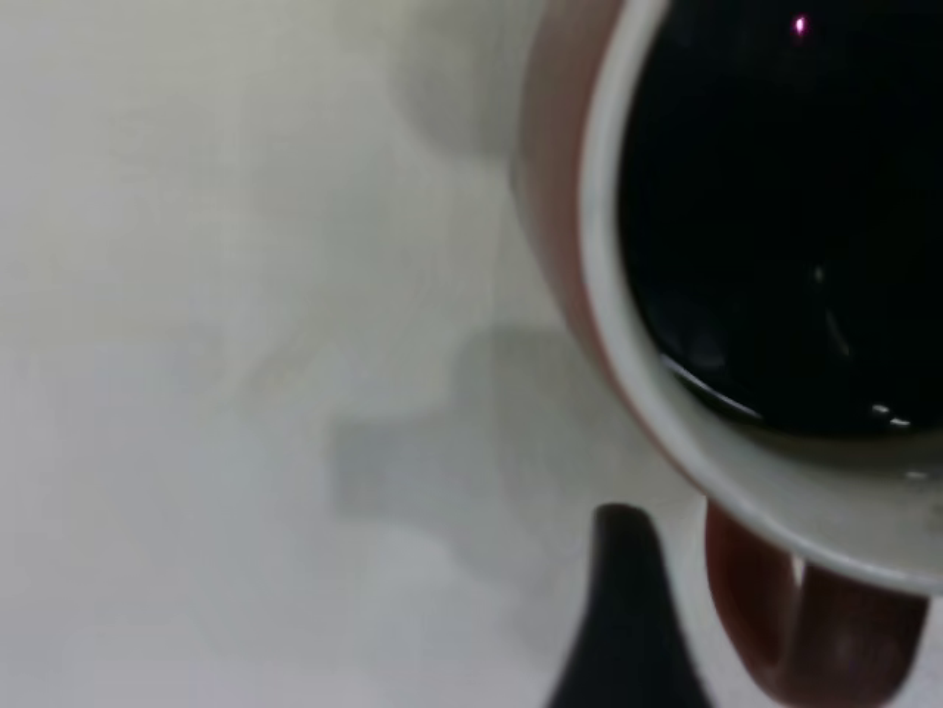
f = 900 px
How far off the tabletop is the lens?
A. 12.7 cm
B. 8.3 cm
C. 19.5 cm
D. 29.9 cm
C
